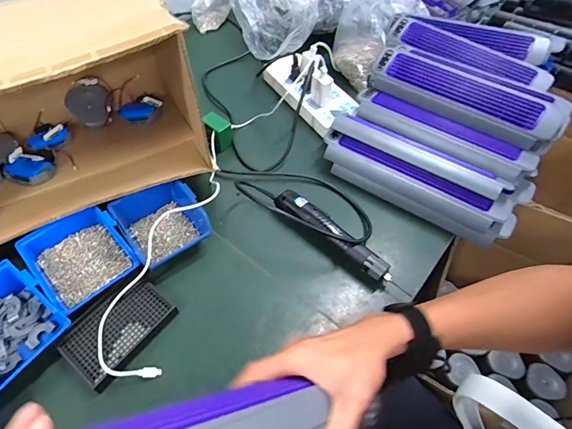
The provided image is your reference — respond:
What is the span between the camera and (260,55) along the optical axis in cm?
85.0

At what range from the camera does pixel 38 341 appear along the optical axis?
47.3 centimetres

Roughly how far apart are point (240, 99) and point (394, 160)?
354 mm

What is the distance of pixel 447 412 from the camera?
0.630 m

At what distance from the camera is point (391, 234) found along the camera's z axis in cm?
62.2

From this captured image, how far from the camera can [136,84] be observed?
0.709 meters

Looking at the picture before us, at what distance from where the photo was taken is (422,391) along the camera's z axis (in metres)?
0.646

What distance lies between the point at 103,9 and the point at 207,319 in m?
0.444

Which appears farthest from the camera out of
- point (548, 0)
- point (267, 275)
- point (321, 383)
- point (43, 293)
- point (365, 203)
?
point (548, 0)

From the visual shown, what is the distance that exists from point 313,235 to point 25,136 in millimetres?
563

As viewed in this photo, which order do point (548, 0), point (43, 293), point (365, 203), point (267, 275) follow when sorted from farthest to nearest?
point (548, 0) > point (365, 203) > point (267, 275) > point (43, 293)

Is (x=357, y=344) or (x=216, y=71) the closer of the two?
(x=357, y=344)

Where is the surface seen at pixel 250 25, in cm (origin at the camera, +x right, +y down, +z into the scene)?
(-8.5, -43.8, 87.5)

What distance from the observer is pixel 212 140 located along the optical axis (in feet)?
2.186

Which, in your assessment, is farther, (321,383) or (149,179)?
(149,179)

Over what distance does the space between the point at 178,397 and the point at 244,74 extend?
66.0 cm

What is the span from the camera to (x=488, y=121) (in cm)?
66.2

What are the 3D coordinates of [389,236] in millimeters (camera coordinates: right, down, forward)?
(162, 35, 617)

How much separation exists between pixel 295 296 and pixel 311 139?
35.1 cm

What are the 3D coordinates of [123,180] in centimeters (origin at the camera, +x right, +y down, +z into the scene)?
(-26.0, -5.5, 58.5)

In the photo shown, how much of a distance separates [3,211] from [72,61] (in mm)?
291

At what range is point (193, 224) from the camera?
1.920 ft

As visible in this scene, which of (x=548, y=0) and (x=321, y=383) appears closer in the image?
(x=321, y=383)
